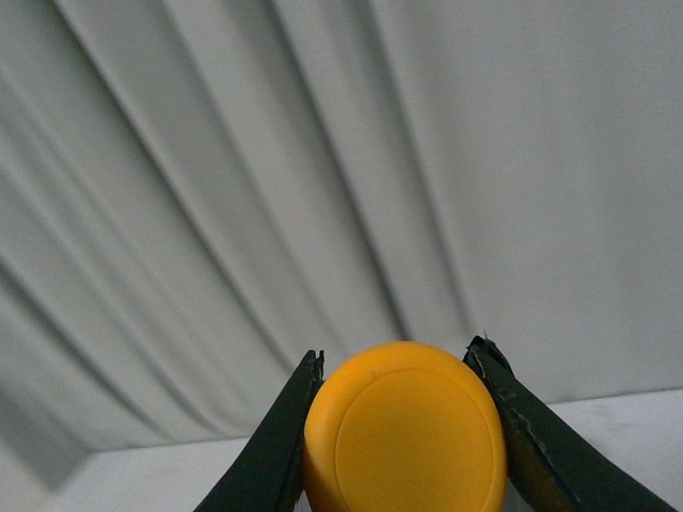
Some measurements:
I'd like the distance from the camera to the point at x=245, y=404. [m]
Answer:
Roughly 0.620 m.
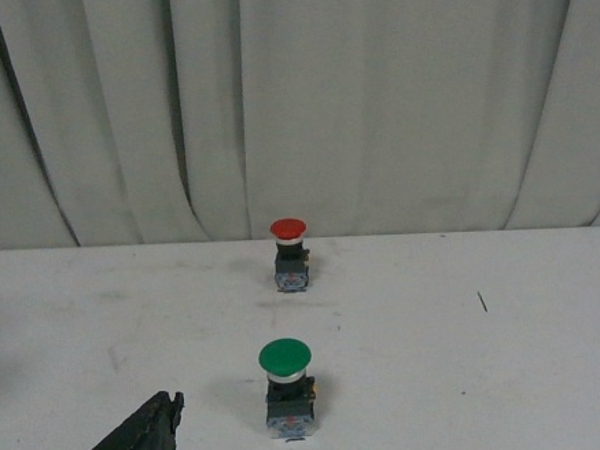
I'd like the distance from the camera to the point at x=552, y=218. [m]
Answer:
Roughly 0.691 m.
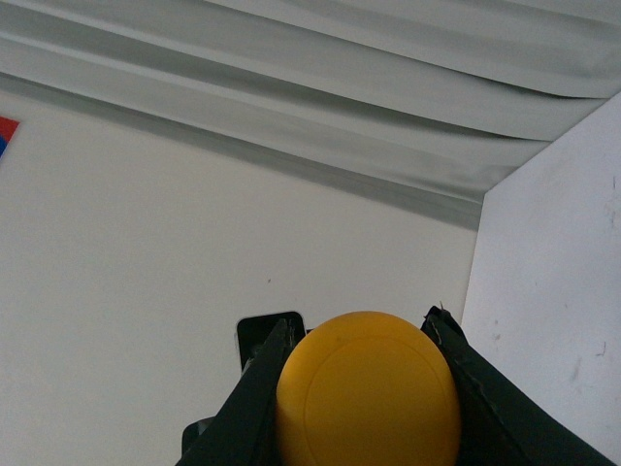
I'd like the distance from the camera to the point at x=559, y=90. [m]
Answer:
Roughly 0.516 m.
